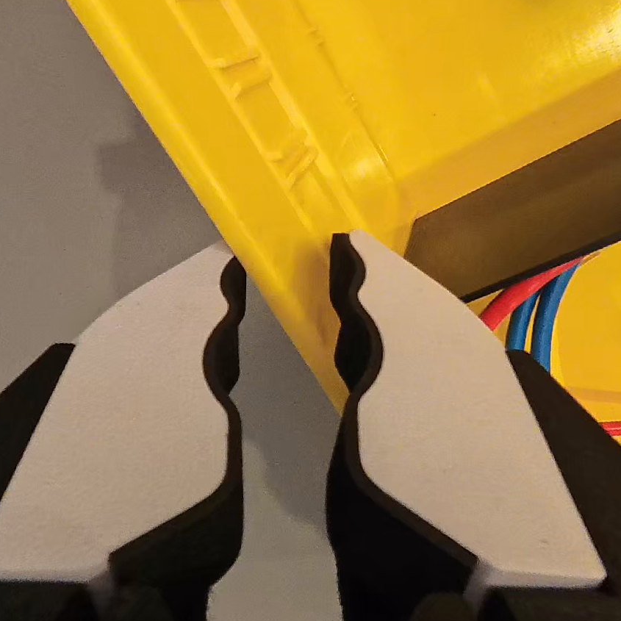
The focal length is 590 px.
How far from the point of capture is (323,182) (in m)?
0.15

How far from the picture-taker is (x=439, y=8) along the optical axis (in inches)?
6.98

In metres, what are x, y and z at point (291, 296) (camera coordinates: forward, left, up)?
(0.125, 0.004, 0.004)

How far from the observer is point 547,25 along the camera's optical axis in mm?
174

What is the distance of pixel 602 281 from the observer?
0.21 metres

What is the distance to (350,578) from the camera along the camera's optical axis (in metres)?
0.31

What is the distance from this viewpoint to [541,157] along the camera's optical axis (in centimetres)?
19.2

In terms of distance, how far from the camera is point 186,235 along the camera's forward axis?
235 millimetres

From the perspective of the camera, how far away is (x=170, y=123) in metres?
0.11

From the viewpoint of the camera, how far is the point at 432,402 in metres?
0.09
